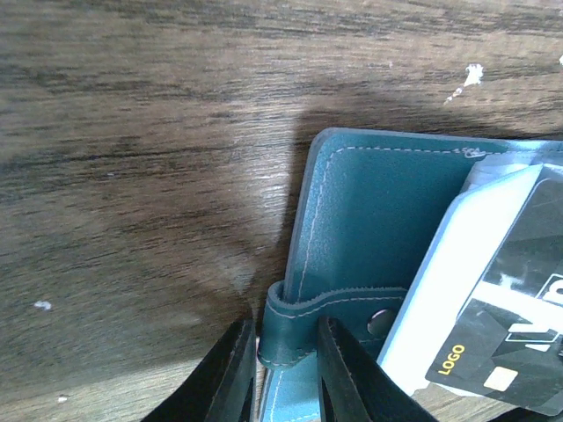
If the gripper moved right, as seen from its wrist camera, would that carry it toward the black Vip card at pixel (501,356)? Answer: yes
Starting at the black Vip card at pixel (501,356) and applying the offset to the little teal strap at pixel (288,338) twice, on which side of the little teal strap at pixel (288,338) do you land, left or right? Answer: left
